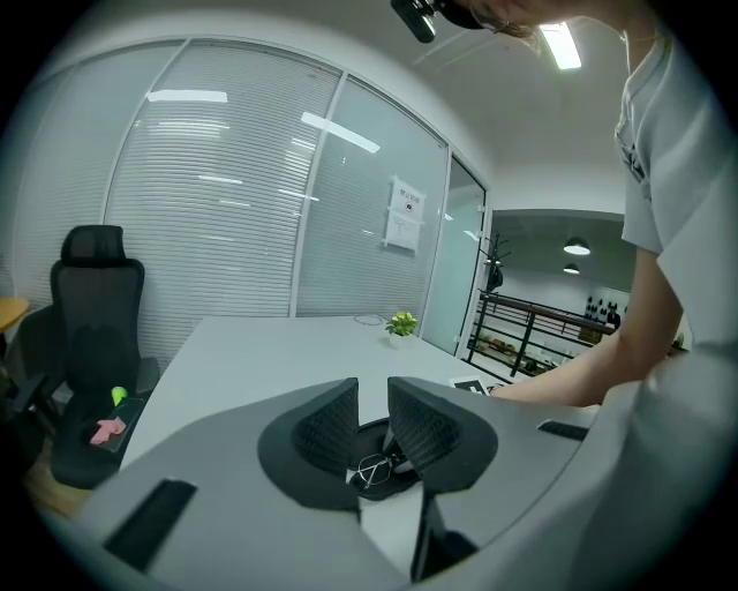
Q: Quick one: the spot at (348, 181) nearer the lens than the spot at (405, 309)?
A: yes
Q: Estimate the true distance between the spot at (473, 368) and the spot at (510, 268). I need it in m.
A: 3.52 m
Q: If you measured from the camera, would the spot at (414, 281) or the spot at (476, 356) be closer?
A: the spot at (414, 281)
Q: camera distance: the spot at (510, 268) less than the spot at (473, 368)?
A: no
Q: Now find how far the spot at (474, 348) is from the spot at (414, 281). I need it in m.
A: 1.35 m
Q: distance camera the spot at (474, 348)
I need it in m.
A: 1.92 m
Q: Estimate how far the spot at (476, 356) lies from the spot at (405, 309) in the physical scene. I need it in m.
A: 1.75 m
